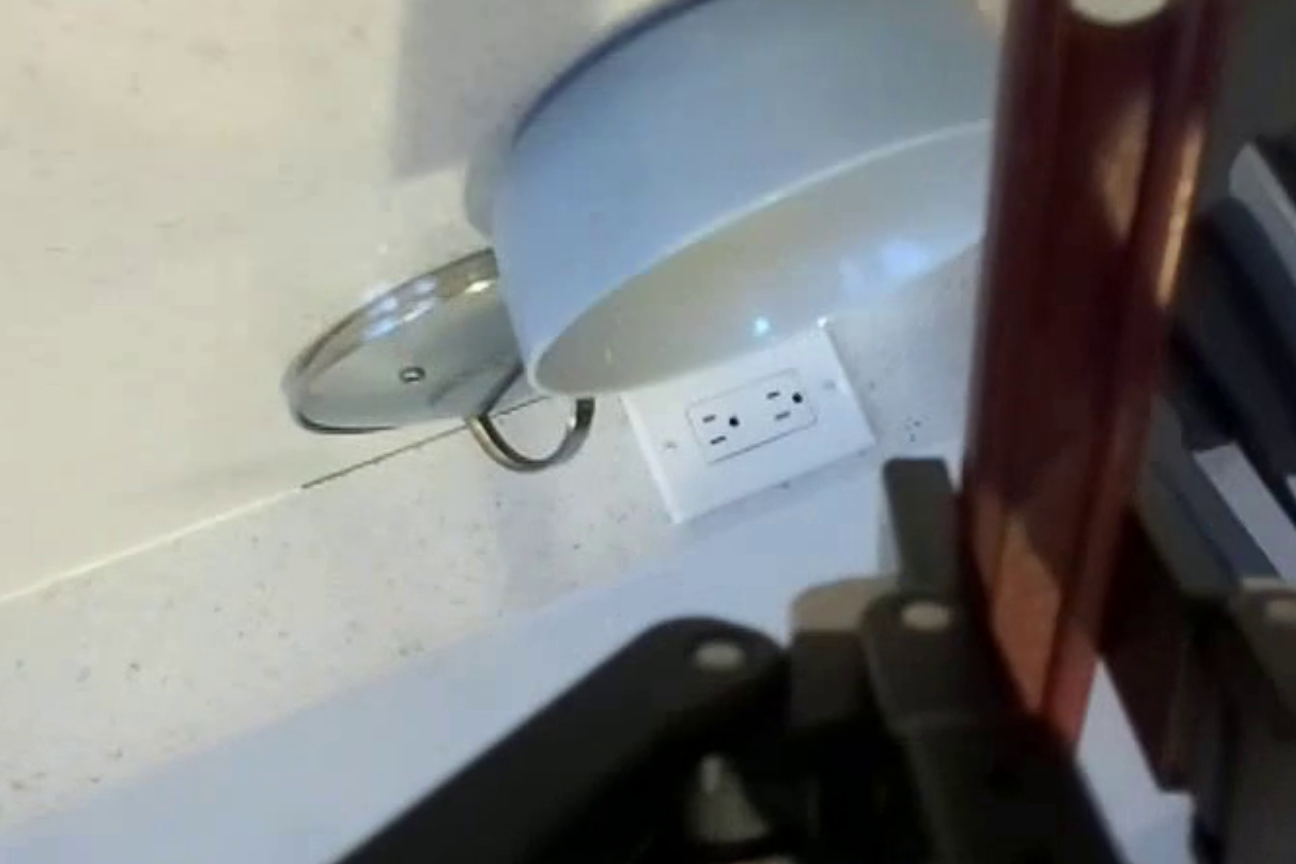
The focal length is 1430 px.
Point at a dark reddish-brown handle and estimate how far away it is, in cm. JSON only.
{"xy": [1104, 98], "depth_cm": 12.0}
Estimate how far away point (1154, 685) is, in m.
0.141
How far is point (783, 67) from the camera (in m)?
0.363
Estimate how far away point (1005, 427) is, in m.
0.133
